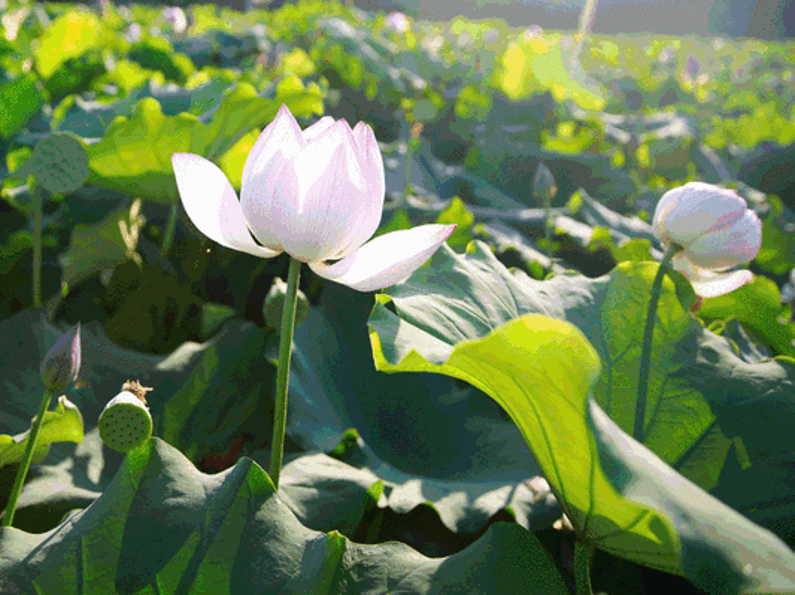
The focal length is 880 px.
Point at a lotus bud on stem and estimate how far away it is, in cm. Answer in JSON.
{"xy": [698, 257], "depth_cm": 89.4}
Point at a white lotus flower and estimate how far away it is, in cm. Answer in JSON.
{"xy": [308, 205], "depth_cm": 67.8}
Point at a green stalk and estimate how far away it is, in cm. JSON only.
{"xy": [284, 369], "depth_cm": 71.4}
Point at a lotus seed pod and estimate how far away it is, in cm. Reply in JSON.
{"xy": [126, 419], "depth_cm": 71.8}
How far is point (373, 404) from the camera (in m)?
1.11
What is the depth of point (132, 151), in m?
1.19
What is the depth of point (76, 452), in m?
0.91
